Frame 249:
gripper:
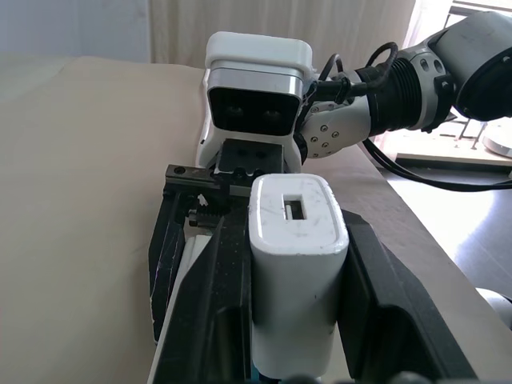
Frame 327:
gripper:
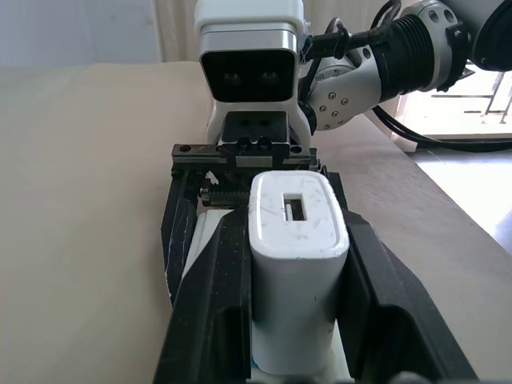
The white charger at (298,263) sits 6.6 cm from the camera.
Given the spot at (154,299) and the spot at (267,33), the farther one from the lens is the spot at (154,299).
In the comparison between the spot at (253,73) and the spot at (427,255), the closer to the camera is the spot at (253,73).
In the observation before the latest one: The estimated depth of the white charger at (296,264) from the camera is 6.8 cm.
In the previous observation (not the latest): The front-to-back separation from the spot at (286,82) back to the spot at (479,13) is 10.9 cm.
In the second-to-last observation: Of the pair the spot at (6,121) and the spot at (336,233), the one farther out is the spot at (6,121).
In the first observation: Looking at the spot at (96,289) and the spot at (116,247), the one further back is the spot at (116,247).
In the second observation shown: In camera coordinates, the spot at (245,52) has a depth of 12.8 cm.
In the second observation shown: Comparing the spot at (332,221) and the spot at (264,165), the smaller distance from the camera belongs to the spot at (332,221).
